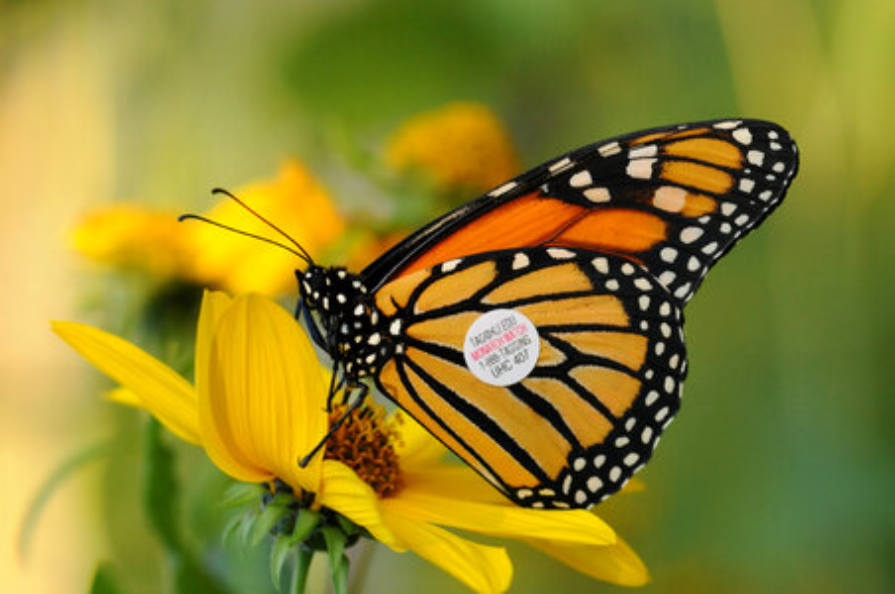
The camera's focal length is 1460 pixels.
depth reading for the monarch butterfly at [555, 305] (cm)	17
